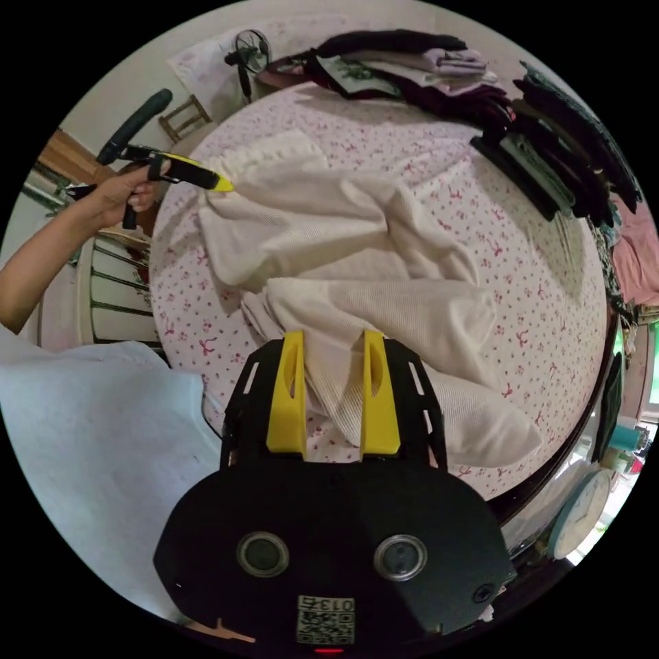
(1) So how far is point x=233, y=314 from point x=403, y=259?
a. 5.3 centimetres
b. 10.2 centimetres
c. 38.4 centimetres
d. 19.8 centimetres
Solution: d. 19.8 centimetres
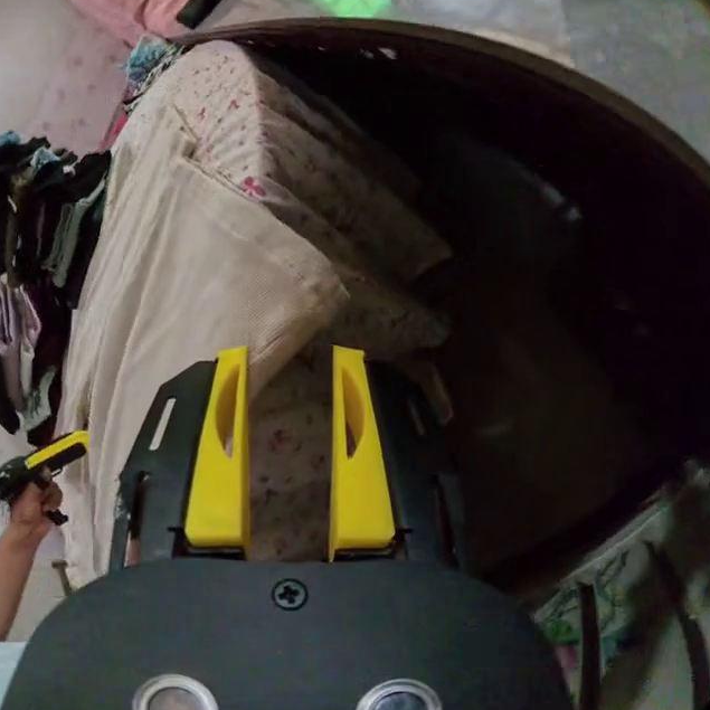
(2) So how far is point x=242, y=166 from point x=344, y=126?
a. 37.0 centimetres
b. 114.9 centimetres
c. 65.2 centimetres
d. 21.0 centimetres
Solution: d. 21.0 centimetres
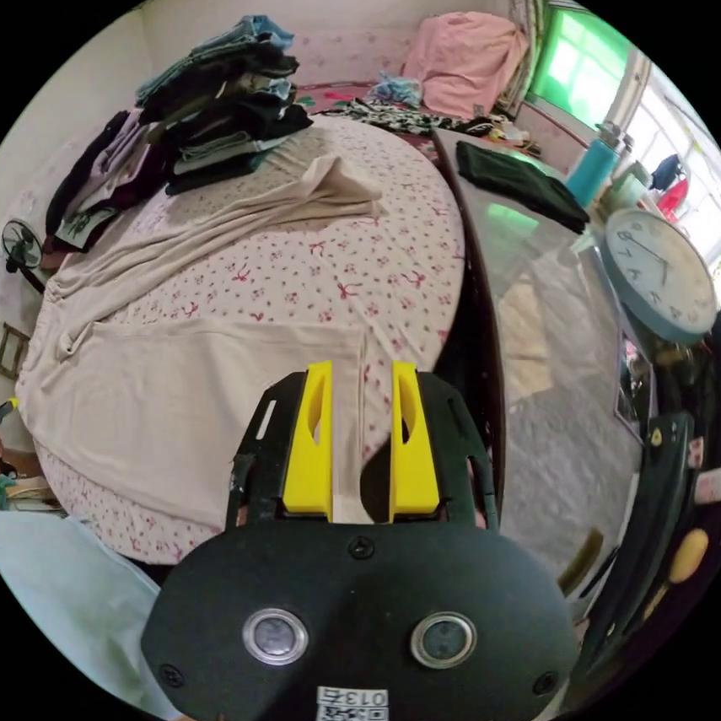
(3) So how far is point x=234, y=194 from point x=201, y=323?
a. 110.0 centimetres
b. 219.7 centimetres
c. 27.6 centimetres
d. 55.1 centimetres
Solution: c. 27.6 centimetres
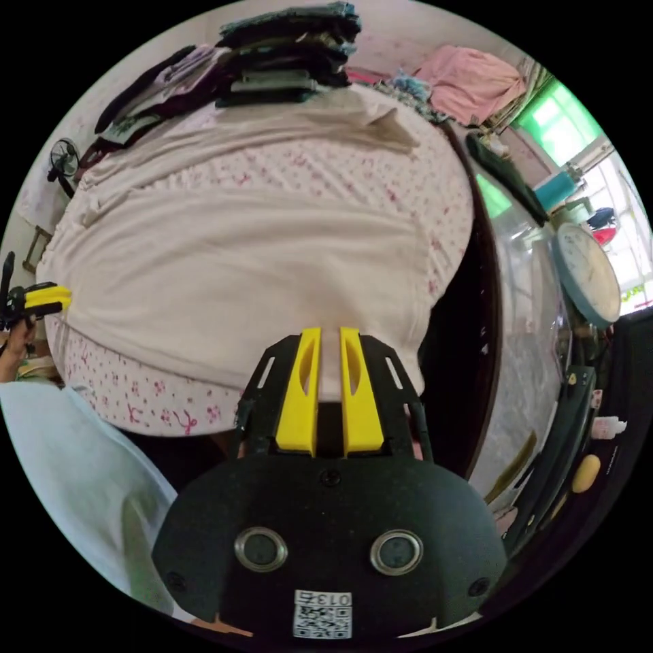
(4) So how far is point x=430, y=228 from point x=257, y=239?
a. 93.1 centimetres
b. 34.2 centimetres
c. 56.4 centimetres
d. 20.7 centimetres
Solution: d. 20.7 centimetres
